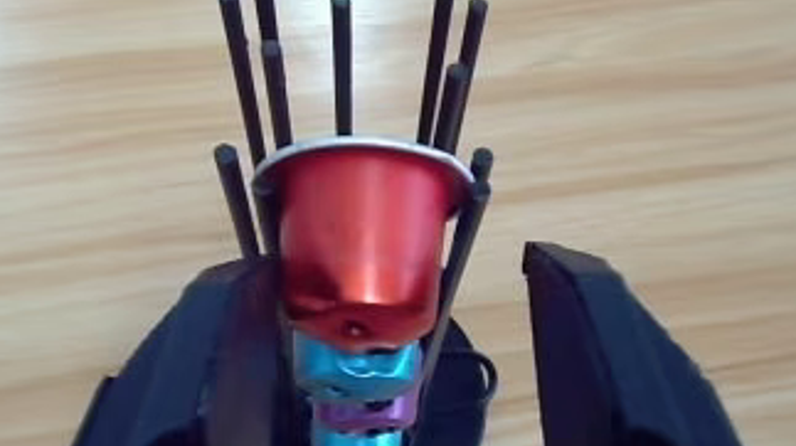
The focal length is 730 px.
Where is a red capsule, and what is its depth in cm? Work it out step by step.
Pixel: (365, 200)
Endpoints: (323, 341), (374, 138)
Span in pixels = sqrt((374 - 323)**2 + (341 - 138)**2) = 209 px
Real span ~ 3.0 cm
Distance = focal length * real span / span in pixels = 730 * 3.0 / 209 = 10.5 cm
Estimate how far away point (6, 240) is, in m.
0.325
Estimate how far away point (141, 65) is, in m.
0.370
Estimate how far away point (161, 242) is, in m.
0.330
